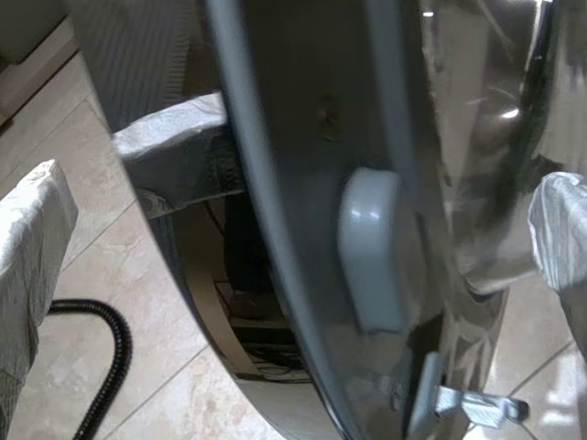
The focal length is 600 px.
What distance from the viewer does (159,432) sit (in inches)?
39.98

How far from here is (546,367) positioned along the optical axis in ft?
2.365

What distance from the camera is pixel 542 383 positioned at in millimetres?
714

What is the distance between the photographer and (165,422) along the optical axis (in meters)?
1.018

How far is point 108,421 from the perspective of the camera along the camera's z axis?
106.8cm
